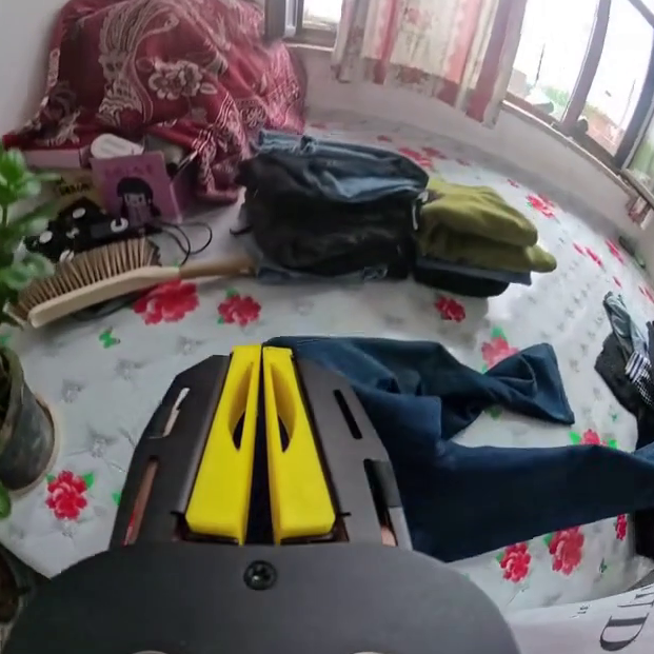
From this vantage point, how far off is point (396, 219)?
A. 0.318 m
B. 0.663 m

B

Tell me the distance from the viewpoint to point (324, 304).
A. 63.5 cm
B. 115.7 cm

A

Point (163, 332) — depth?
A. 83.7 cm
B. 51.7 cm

B

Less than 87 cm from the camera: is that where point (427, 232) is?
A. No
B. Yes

B

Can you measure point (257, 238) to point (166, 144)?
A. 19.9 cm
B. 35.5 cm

B

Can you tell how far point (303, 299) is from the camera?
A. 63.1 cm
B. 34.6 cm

A

